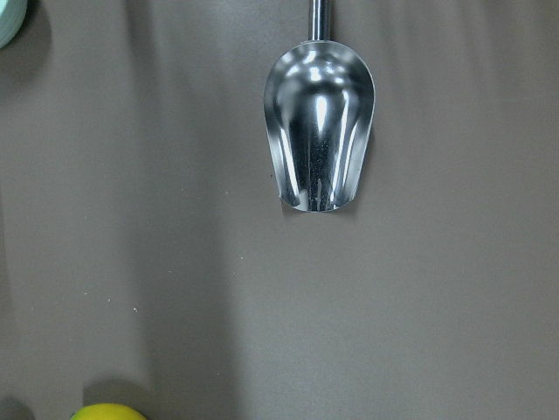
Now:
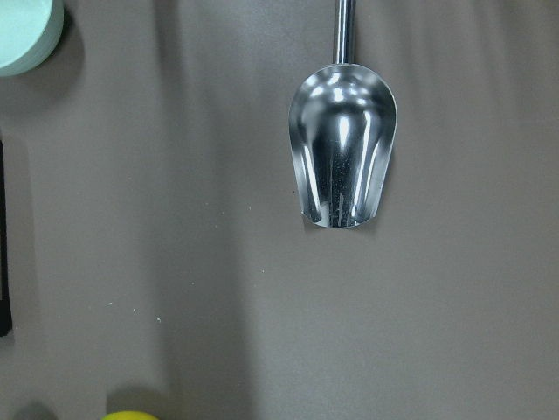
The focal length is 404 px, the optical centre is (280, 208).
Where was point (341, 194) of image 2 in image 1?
[320, 178]
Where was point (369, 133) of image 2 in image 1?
[347, 113]
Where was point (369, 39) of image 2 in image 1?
[347, 17]
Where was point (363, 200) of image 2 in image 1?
[342, 183]
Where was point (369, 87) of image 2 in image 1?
[347, 65]
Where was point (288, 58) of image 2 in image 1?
[264, 37]
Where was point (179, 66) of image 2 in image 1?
[151, 46]
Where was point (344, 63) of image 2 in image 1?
[320, 40]
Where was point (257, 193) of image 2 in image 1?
[234, 178]
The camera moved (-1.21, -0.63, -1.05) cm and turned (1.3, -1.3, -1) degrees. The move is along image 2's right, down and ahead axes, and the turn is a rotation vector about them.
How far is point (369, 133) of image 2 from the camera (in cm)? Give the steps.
In image 1: (347, 113)
Lens distortion: small
Corrected for the turn = (347, 113) rotated by (-1.3, 1.3, 1) degrees = (358, 124)
Disparity in x = 358 − 369 = -11 px
Pixels from centre = 358 − 280 = 78 px
Depth = (focal length × move right − pixels from centre × move ahead) ÷ disparity = (404 × (-1.21) − 78 × (-1.05)) ÷ (-11) = (-488.84 − (-81.9)) ÷ (-11) = -406.94 ÷ (-11) = 37.0 cm
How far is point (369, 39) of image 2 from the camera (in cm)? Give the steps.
In image 1: (347, 17)
Lens distortion: small
Corrected for the turn = (347, 17) rotated by (-1.3, 1.3, 1) degrees = (359, 29)
Disparity in x = 359 − 369 = -10 px
Pixels from centre = 359 − 280 = 79 px
Depth = (focal length × move right − pixels from centre × move ahead) ÷ disparity = (404 × (-1.21) − 79 × (-1.05)) ÷ (-10) = (-488.84 − (-82.95)) ÷ (-10) = -405.89 ÷ (-10) = 40.6 cm
